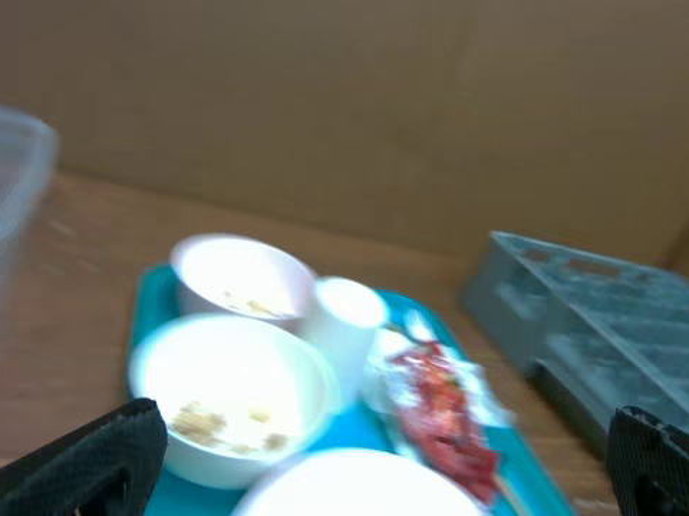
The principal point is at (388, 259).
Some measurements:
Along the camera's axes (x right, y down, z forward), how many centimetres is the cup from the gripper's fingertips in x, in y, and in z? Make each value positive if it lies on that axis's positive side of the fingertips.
(-2.7, 0.5, 23.8)
